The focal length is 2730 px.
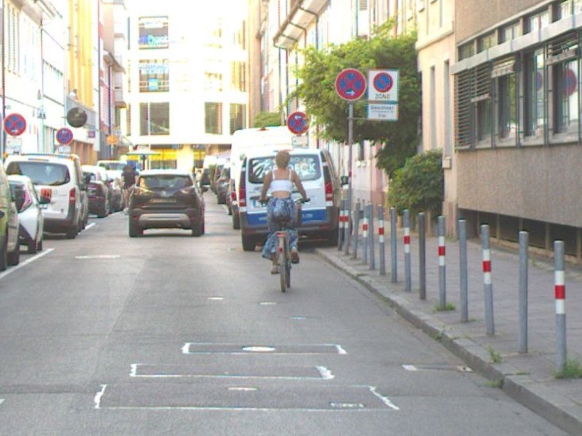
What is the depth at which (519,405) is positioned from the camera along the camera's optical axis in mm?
18242

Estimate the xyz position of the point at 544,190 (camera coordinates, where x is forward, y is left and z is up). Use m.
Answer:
(41.32, -3.84, 0.41)

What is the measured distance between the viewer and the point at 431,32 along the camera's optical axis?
60.9 meters

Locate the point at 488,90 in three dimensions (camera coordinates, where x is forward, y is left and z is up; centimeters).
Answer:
(5117, -369, 238)

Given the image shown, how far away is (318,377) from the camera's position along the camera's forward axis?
66.6 feet

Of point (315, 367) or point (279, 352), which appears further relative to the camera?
point (279, 352)

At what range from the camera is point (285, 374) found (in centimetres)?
2047

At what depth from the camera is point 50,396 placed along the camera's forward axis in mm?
18429

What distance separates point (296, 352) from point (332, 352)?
0.98 feet

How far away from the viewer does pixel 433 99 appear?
60.2 metres

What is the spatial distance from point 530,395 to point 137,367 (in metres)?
3.24

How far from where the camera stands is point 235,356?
22.5 m

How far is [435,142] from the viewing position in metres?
61.3

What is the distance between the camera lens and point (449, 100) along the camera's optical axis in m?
58.8

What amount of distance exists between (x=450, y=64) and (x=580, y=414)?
41829 millimetres

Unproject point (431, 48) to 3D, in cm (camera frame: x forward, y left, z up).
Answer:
(6087, -314, 377)

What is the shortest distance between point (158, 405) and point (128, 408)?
0.26m

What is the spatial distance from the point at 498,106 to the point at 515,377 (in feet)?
91.7

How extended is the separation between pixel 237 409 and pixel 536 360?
3.88 m
